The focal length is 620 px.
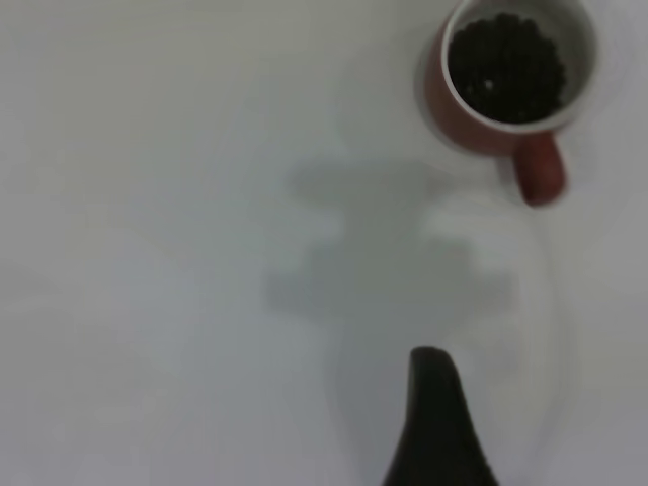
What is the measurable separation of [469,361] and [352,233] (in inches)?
4.40

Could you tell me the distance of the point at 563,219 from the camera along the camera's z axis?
1.278 ft

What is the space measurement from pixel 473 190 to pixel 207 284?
0.611 feet

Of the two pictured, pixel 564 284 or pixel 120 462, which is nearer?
pixel 564 284

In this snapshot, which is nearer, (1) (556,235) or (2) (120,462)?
(1) (556,235)

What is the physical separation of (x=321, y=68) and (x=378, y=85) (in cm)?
3.9

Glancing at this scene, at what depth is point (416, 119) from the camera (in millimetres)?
399

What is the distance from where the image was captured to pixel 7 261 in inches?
17.18

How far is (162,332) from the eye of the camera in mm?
425

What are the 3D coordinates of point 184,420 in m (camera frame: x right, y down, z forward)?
(-0.100, 0.117, 0.426)

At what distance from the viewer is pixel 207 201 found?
0.418 meters

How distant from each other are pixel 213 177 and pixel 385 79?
13.0cm

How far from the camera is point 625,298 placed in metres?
0.386

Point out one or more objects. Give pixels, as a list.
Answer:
- red cup [506,81]

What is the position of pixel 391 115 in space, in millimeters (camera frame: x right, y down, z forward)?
(39, -87, 401)

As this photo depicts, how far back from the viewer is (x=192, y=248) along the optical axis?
42.0cm

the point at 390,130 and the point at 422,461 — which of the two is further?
the point at 390,130

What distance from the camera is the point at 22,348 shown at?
17.27 inches
